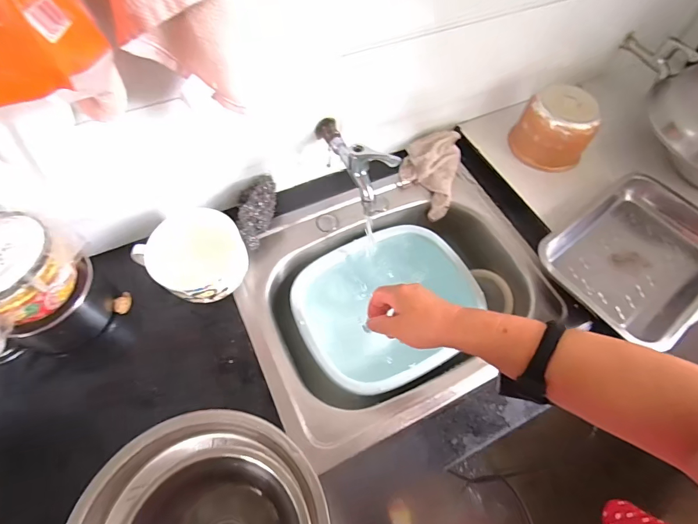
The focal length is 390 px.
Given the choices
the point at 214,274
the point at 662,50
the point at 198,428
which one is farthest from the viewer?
the point at 662,50

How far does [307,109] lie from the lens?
600 mm

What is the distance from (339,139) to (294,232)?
0.184 meters

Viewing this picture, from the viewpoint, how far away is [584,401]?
35.2cm

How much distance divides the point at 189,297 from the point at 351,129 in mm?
369

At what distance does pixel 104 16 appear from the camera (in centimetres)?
32.2

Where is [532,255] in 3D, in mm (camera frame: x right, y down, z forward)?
(307, -10, 647)

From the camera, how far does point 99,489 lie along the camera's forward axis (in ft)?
1.058

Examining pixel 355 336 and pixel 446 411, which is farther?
pixel 355 336

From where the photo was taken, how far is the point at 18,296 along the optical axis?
1.380ft

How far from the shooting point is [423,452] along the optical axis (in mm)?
495

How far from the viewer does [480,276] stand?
28.38 inches

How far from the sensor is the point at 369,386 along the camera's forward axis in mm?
559

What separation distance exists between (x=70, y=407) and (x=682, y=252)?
1056 millimetres

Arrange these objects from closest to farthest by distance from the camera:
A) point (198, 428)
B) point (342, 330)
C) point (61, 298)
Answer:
1. point (198, 428)
2. point (61, 298)
3. point (342, 330)

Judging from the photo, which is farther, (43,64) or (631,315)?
(631,315)

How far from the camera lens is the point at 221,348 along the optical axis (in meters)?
0.554

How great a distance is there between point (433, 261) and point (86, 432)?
646mm

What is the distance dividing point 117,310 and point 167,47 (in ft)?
1.232

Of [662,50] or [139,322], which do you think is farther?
[662,50]

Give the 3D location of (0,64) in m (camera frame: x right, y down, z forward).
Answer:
(-0.237, -0.135, 0.264)

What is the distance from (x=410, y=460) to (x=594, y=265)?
426 mm

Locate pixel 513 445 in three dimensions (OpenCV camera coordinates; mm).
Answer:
(575, 640, 1354)
